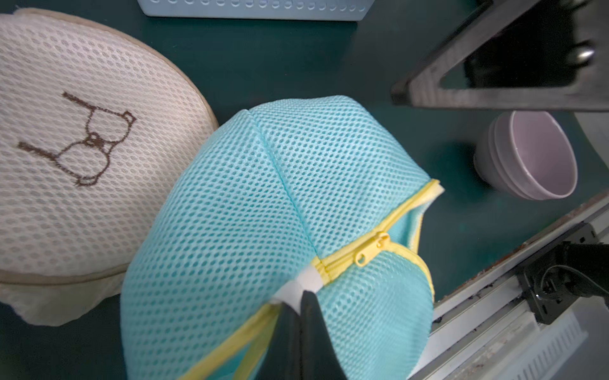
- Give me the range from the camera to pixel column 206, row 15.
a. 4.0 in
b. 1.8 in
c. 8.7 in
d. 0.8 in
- c
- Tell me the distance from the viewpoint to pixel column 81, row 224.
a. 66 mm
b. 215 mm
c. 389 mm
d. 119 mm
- d
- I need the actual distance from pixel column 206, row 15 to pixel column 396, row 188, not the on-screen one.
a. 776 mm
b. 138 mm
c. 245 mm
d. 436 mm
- c
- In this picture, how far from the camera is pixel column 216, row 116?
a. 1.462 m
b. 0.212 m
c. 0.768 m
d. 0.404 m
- b
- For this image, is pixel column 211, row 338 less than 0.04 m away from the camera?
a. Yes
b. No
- b
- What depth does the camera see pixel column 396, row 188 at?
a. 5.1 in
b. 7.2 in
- a
